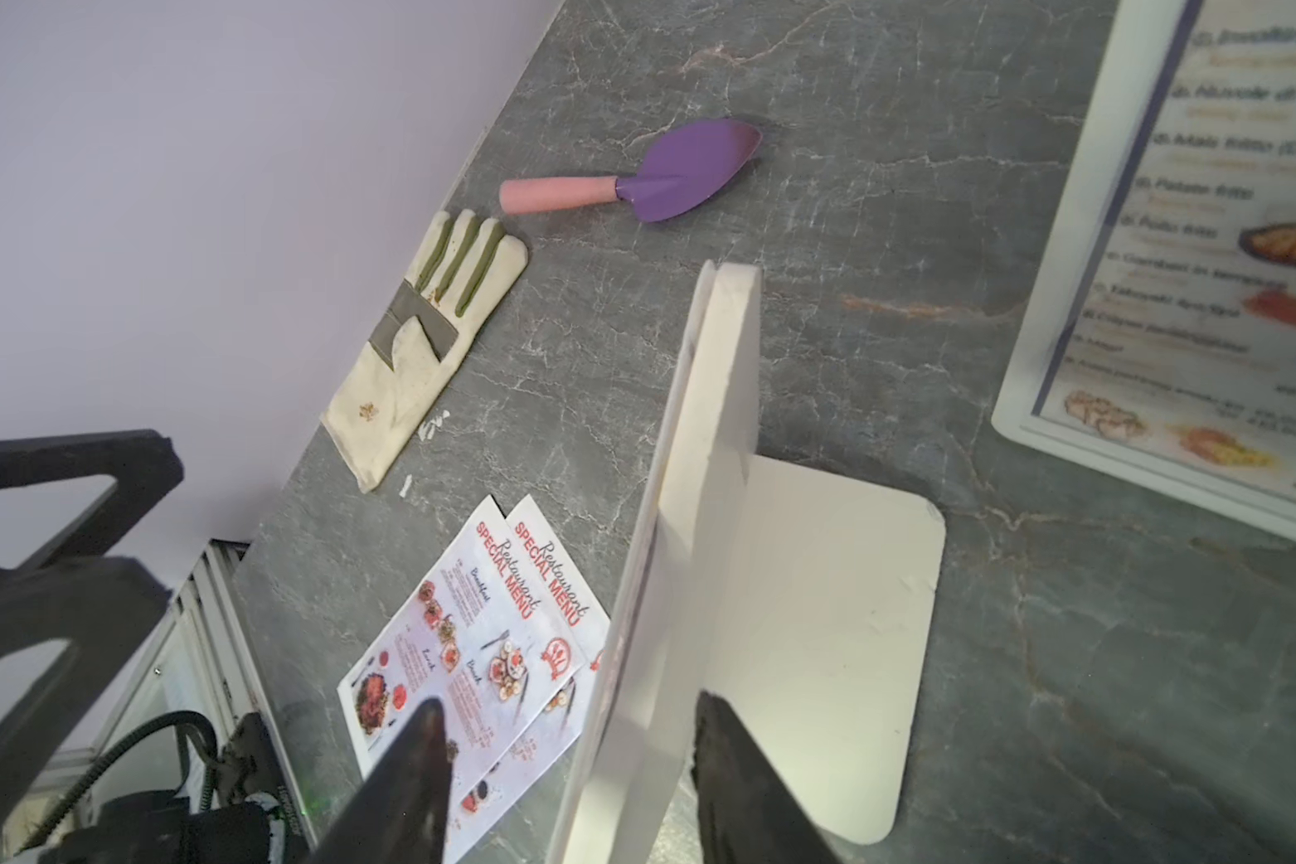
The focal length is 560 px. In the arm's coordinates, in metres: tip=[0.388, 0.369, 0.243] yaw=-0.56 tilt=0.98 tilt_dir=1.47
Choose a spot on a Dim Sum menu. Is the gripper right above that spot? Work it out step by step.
Dim Sum menu: pixel (1207, 353)
Spot straight below the gripper: (821, 686)
Gap right in the image: about 0.140 m
Gap up in the image: about 0.095 m
Image right, in the arm's axes = (cos(yaw), sin(yaw)) = (cos(-0.56), sin(-0.56)) = (0.847, -0.531)
Image up, in the arm's axes = (-sin(yaw), cos(yaw)) = (0.531, 0.847)
Move = gap right * image right + gap up * image up = 0.140 * (0.847, -0.531) + 0.095 * (0.531, 0.847) = (0.169, 0.006) m
Target = tip + move = (0.388, 0.369) + (0.169, 0.006) = (0.557, 0.375) m
Length of the move = sqrt(0.169^2 + 0.006^2) = 0.169 m
Lined up (within 0.02 m)? 0.169 >= 0.02, so no
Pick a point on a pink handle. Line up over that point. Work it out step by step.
Pink handle: pixel (566, 191)
Spot straight below the gripper: (821, 686)
Gap right in the image: about -0.136 m
Gap up in the image: about 0.328 m
Image right, in the arm's axes = (cos(yaw), sin(yaw)) = (cos(-0.56), sin(-0.56)) = (0.847, -0.531)
Image up, in the arm's axes = (-sin(yaw), cos(yaw)) = (0.531, 0.847)
Move = gap right * image right + gap up * image up = -0.136 * (0.847, -0.531) + 0.328 * (0.531, 0.847) = (0.059, 0.350) m
Target = tip + move = (0.388, 0.369) + (0.059, 0.350) = (0.447, 0.719) m
Length of the move = sqrt(0.059^2 + 0.350^2) = 0.355 m
Lined up to begin with (within 0.02 m)? 0.355 >= 0.02, so no
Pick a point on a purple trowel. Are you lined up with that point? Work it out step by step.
Purple trowel: pixel (693, 159)
Spot straight below the gripper: (821, 686)
Gap right in the image: about -0.037 m
Gap up in the image: about 0.315 m
Image right, in the arm's axes = (cos(yaw), sin(yaw)) = (cos(-0.56), sin(-0.56)) = (0.847, -0.531)
Image up, in the arm's axes = (-sin(yaw), cos(yaw)) = (0.531, 0.847)
Move = gap right * image right + gap up * image up = -0.037 * (0.847, -0.531) + 0.315 * (0.531, 0.847) = (0.136, 0.286) m
Target = tip + move = (0.388, 0.369) + (0.136, 0.286) = (0.524, 0.655) m
Length of the move = sqrt(0.136^2 + 0.286^2) = 0.317 m
Lined up (within 0.02 m)? 0.317 >= 0.02, so no
